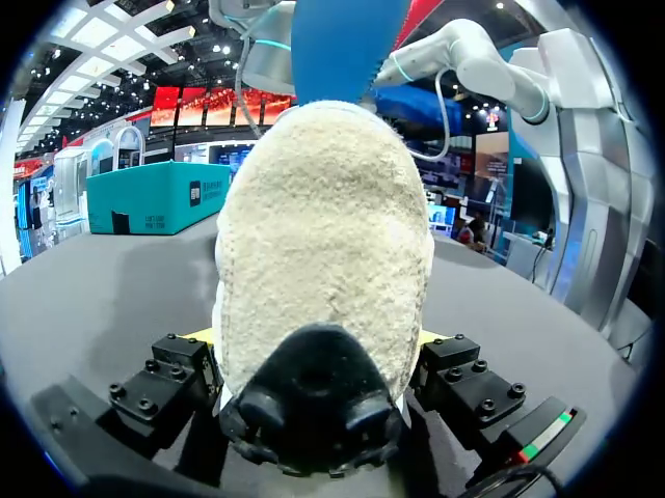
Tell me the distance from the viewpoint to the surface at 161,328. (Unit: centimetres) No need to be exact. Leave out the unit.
12
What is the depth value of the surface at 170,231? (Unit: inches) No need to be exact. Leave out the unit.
13
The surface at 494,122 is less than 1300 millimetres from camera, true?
nope
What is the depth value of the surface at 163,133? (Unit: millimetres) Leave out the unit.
3934
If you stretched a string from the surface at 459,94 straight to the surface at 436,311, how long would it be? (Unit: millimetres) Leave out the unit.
4551
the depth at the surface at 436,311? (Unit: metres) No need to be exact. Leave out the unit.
0.18
